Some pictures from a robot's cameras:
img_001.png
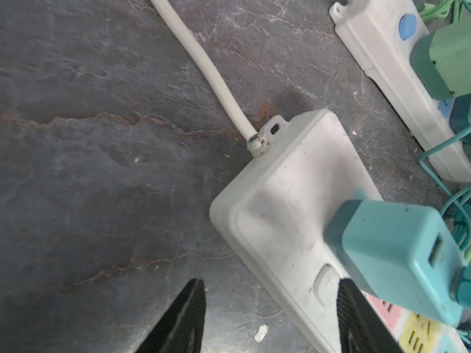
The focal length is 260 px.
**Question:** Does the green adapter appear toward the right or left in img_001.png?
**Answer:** Right

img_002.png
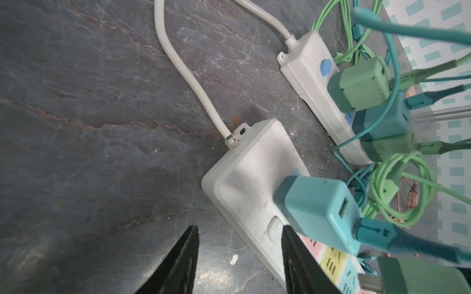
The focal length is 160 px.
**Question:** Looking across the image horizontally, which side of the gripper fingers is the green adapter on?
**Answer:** Right

